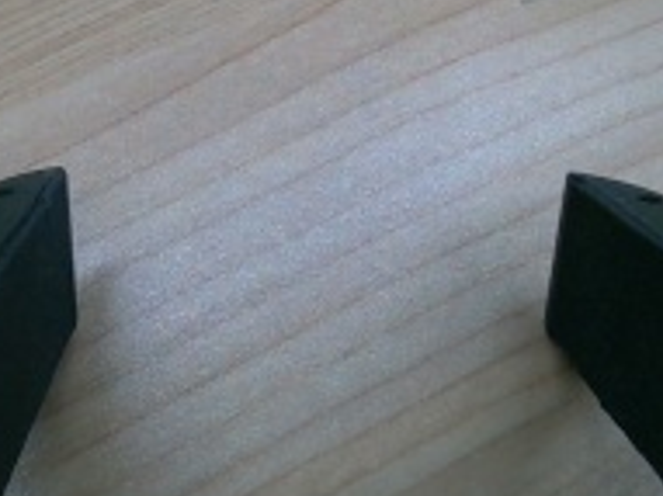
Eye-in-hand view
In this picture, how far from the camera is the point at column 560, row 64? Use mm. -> The range from the camera to the point at column 560, row 64 is 133 mm.
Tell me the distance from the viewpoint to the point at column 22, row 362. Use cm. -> The point at column 22, row 362 is at a depth of 7.6 cm.
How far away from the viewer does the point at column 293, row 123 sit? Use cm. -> Seen from the camera, the point at column 293, row 123 lies at a depth of 12.3 cm.
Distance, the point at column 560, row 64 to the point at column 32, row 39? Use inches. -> The distance separating the point at column 560, row 64 and the point at column 32, row 39 is roughly 3.6 in.
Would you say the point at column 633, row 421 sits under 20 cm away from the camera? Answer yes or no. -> yes
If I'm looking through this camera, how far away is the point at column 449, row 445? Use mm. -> The estimated depth of the point at column 449, row 445 from the camera is 105 mm.
